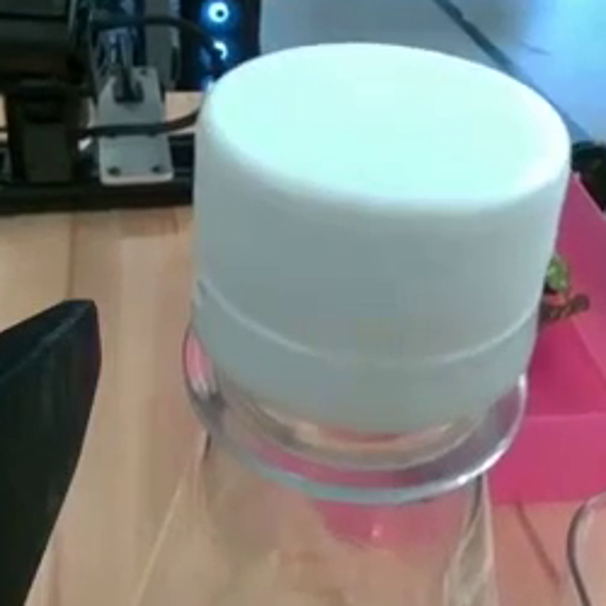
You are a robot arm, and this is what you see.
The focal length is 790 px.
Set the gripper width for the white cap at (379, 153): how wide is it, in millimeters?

26 mm

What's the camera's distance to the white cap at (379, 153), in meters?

0.054 m

